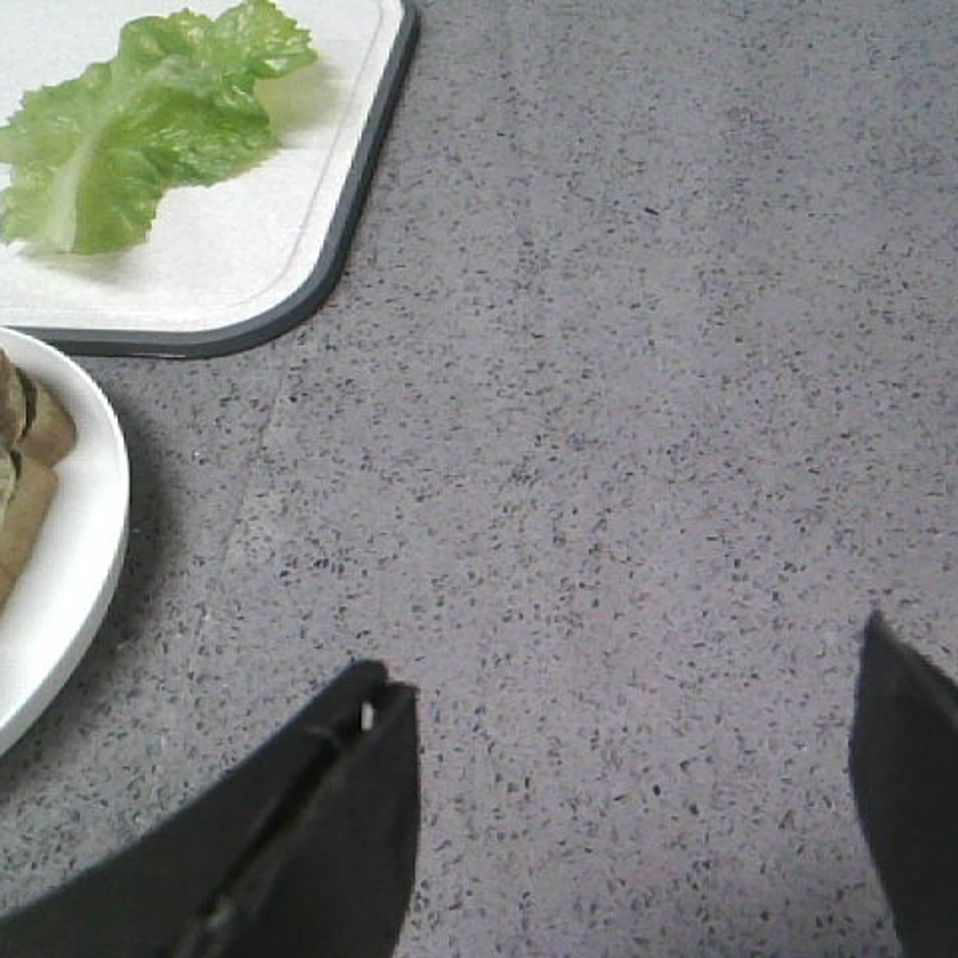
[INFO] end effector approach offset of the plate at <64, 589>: 5.7 inches
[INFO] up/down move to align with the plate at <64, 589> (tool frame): down by 2.4 inches
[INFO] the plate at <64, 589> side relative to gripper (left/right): left
